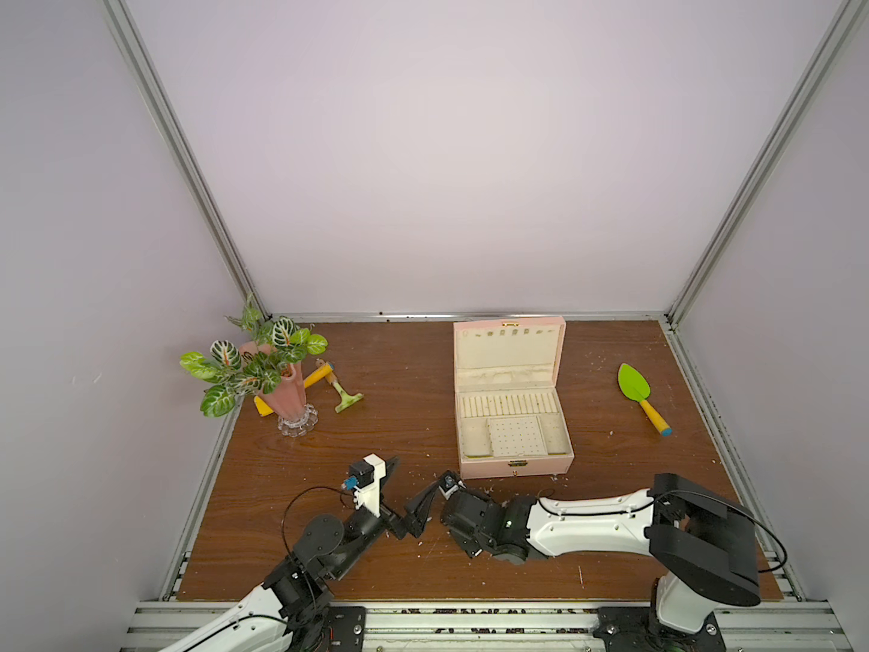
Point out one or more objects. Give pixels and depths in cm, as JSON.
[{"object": "green toy trowel yellow handle", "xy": [632, 383], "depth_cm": 109.1}, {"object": "yellow green toy rake", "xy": [347, 400], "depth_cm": 105.3}, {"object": "potted plant pink vase", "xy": [267, 365], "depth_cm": 87.4}]
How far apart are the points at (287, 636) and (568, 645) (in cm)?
45.9
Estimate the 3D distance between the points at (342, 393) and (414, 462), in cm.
25.7
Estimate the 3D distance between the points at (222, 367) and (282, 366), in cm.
11.2
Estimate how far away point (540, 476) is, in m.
0.916
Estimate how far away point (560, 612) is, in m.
0.780
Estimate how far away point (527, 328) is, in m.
0.902
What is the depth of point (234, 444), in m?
1.003
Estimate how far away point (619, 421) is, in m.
1.026
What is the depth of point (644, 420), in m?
1.023
